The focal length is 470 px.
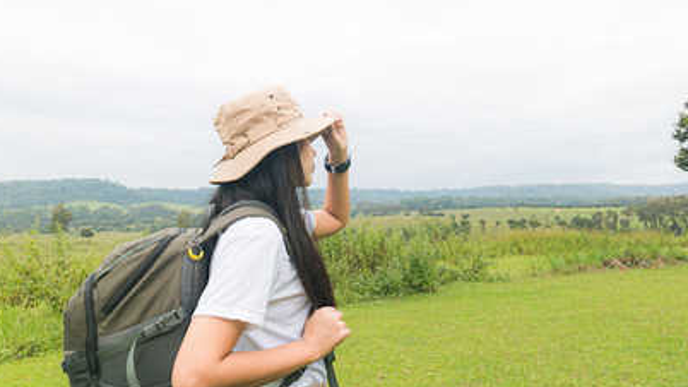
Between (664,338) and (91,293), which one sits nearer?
(91,293)

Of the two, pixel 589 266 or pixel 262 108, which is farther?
pixel 589 266

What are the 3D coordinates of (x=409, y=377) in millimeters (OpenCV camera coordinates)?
(765, 2107, 5191)

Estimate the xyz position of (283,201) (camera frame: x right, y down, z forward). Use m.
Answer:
(-0.18, 0.03, 1.50)

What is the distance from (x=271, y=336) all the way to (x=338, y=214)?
874mm

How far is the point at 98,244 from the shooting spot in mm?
11457

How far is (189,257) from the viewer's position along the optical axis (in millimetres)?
1374

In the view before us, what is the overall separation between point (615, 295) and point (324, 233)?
868 cm

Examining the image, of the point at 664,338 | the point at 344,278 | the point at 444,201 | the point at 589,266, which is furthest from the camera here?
the point at 444,201

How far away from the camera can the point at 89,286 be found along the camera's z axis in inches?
57.0

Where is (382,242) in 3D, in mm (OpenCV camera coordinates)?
(1035, 1273, 11926)

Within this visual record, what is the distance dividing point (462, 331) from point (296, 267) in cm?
620

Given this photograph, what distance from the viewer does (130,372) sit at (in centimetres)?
132

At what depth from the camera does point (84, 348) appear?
139cm

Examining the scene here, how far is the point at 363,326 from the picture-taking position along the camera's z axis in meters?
7.76

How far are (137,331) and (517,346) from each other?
5723 mm

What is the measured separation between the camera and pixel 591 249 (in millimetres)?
14452

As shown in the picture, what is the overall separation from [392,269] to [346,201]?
29.3 ft

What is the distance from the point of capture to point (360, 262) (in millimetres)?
11725

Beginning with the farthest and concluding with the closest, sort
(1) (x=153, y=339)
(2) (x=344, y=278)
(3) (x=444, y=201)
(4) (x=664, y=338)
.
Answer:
(3) (x=444, y=201) > (2) (x=344, y=278) > (4) (x=664, y=338) > (1) (x=153, y=339)

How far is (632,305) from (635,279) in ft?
10.3

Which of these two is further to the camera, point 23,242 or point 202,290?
point 23,242

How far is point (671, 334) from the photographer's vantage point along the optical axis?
5883 millimetres
